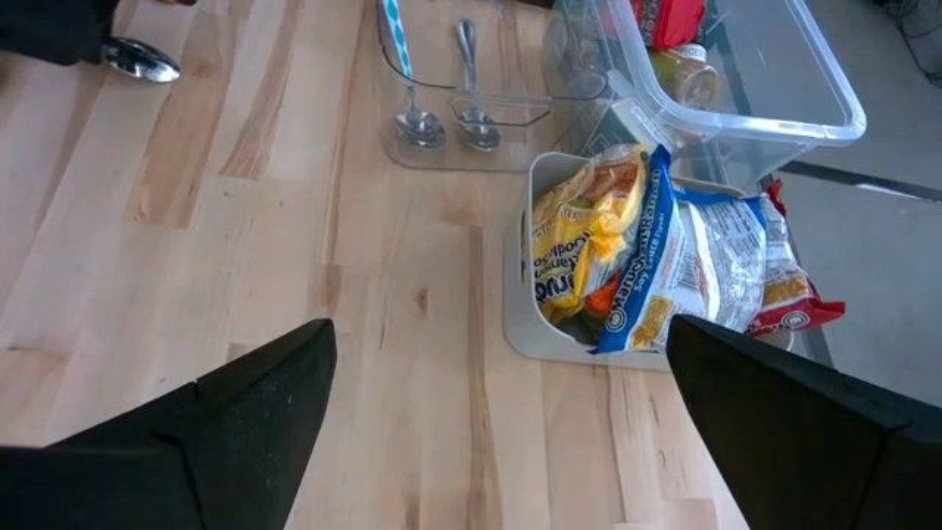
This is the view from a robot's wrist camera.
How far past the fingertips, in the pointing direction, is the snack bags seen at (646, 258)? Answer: 18.0 centimetres
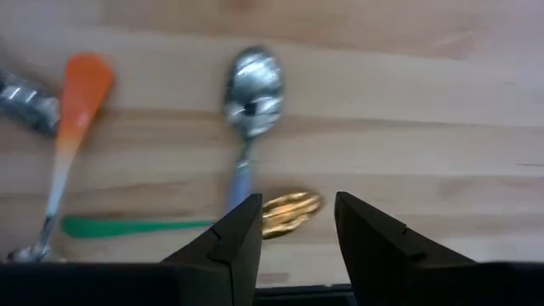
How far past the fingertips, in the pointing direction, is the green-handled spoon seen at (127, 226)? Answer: 8.5 centimetres
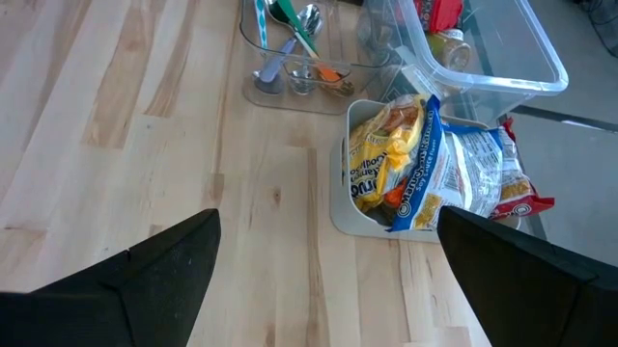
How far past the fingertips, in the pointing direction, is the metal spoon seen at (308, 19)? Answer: 42.9 centimetres
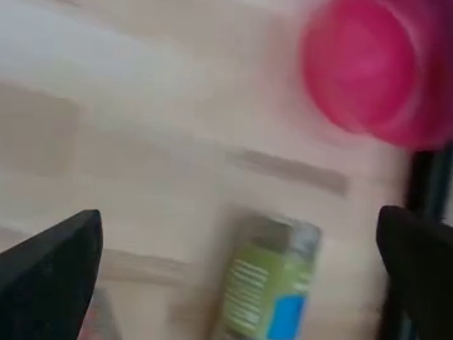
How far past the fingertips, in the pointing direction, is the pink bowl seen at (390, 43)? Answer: 19.8 centimetres
